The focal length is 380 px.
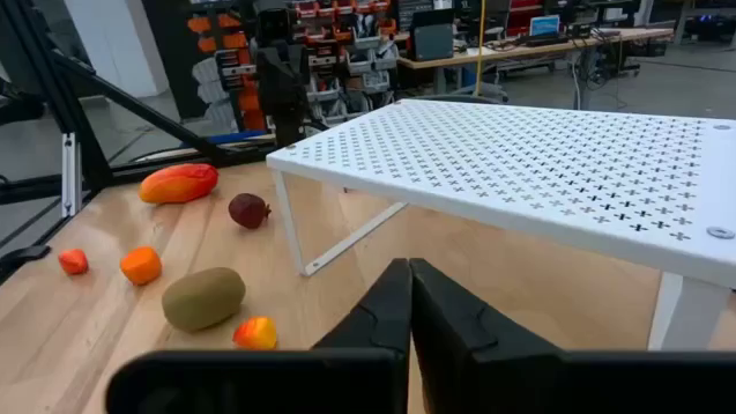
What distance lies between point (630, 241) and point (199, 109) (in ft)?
15.050

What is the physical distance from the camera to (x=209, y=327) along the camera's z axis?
0.341 m

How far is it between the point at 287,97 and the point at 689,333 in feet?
2.159

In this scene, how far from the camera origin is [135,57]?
4710 mm

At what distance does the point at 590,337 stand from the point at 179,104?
15.093ft

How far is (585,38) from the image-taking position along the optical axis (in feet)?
7.854

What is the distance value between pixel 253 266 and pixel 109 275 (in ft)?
0.571

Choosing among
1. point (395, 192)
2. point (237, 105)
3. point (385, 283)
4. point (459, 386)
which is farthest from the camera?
point (237, 105)

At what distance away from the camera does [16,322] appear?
38.0 centimetres

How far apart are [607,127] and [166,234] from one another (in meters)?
0.525

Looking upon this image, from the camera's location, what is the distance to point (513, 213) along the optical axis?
0.665 ft

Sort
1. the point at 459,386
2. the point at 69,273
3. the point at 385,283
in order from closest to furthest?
the point at 459,386 < the point at 385,283 < the point at 69,273

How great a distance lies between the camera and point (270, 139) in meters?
0.793

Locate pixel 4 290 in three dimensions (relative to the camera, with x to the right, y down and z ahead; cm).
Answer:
(-42.0, 9.7, 43.1)

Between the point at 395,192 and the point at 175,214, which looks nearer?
the point at 395,192

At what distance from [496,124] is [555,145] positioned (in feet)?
0.233

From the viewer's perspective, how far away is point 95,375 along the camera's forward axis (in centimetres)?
30.6

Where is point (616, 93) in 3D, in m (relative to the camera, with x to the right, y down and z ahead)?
(2.364, -1.083, 3.528)

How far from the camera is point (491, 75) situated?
416.0 cm

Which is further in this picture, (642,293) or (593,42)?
(593,42)

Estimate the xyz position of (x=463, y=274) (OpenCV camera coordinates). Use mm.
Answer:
(95, 67, 371)

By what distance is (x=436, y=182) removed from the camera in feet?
0.806

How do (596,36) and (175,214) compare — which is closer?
(175,214)
